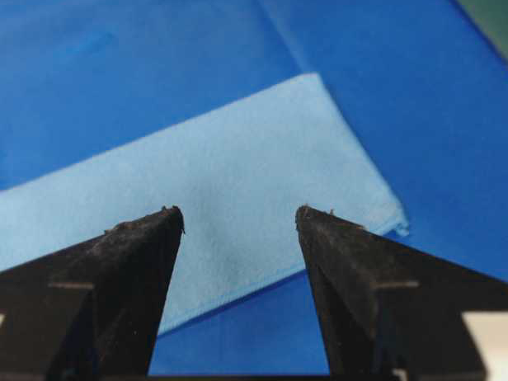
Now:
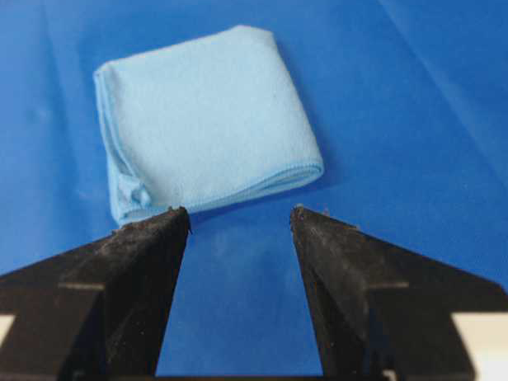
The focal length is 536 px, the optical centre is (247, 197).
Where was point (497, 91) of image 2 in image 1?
[444, 197]
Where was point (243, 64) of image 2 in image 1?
[176, 172]
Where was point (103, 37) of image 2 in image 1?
[25, 140]
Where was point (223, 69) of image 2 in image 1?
[154, 178]
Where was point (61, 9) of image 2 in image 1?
out of view
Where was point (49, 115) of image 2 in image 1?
out of view
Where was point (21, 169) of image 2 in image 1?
out of view
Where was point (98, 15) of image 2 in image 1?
[19, 113]
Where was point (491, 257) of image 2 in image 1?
out of view
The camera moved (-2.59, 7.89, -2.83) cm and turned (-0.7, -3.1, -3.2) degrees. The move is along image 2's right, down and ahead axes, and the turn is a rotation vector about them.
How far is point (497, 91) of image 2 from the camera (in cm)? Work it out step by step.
Match in image 1: (444, 197)
Lens distortion: small
With the camera's turn undone = (444, 197) rotated by (0.7, 3.1, 3.2) degrees = (477, 202)
Disparity in y = 202 - 91 = 111 px
Pixels from centre = 202 - 197 = 5 px
Depth = (focal length * move down - pixels from centre * move ahead) / disparity = (536 * 7.89 - 5 * (-2.83)) / 111 = (4229.04 - (-14.15)) / 111 = 4243.19 / 111 = 38.2 cm
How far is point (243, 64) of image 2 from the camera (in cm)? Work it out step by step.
Match in image 1: (176, 172)
Lens distortion: small
With the camera's turn undone = (176, 172) rotated by (0.7, 3.1, 3.2) degrees = (207, 162)
Disparity in y = 162 - 64 = 98 px
Pixels from centre = 162 - 197 = -35 px
Depth = (focal length * move down - pixels from centre * move ahead) / disparity = (536 * 7.89 - (-35) * (-2.83)) / 98 = (4229.04 - 99.05) / 98 = 4129.99 / 98 = 42.1 cm
